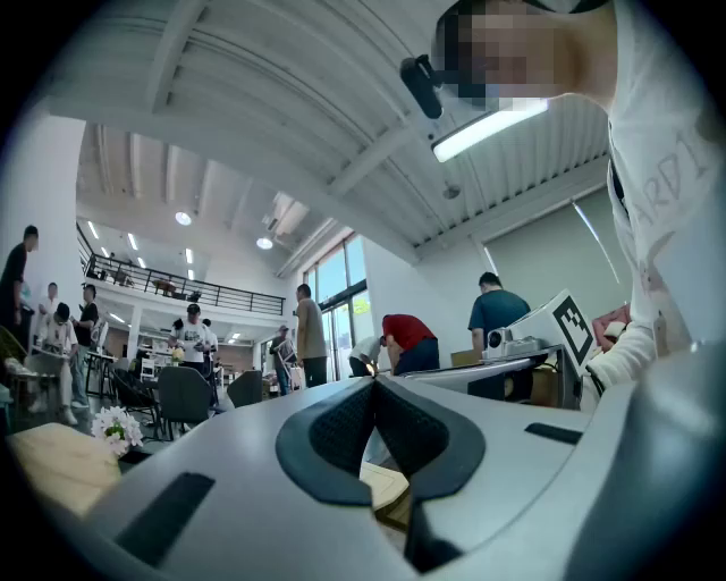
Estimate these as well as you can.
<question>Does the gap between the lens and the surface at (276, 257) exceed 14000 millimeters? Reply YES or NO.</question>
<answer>NO.</answer>
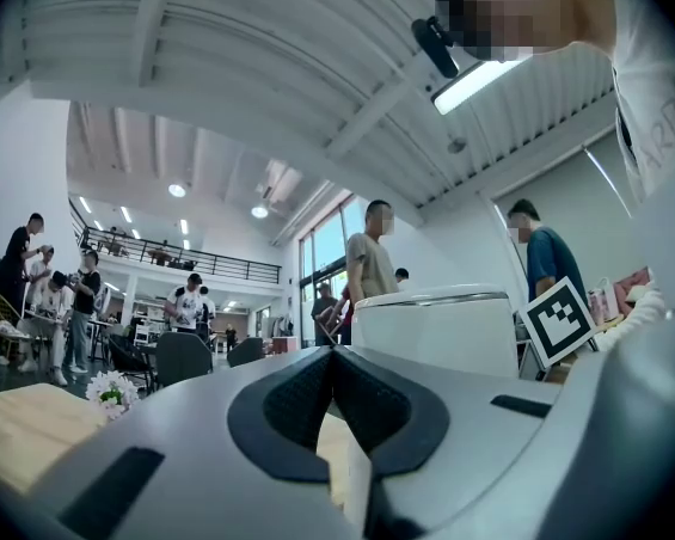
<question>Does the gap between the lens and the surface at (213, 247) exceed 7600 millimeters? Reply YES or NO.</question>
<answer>NO.</answer>
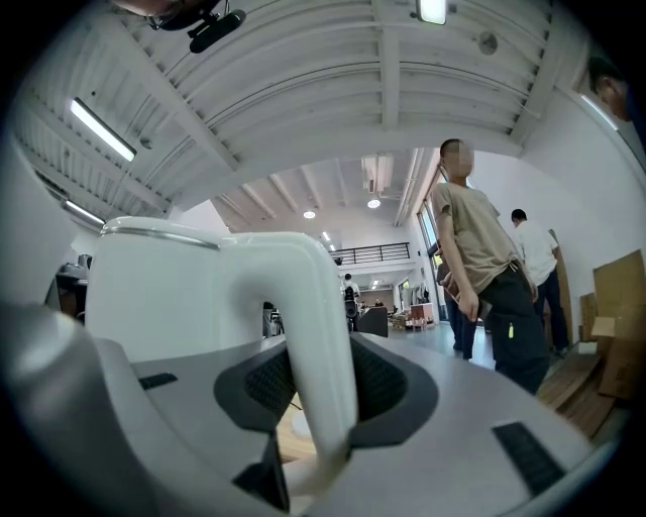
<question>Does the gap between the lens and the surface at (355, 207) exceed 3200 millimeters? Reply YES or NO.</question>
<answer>YES.</answer>
